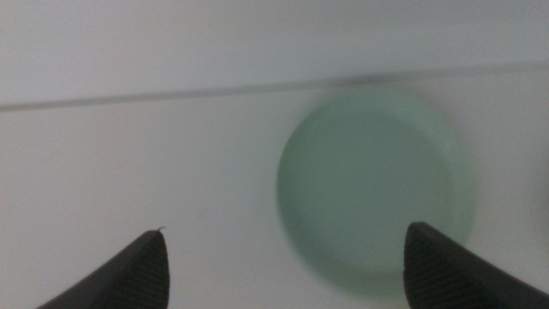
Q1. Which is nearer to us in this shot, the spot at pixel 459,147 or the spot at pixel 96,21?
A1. spot at pixel 96,21

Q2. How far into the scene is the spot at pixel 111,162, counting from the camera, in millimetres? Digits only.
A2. 380

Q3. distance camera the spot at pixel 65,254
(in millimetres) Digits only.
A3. 359

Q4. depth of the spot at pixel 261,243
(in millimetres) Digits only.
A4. 363

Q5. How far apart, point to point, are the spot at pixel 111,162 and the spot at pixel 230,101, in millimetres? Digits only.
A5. 130

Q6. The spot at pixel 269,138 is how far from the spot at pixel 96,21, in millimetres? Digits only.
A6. 180

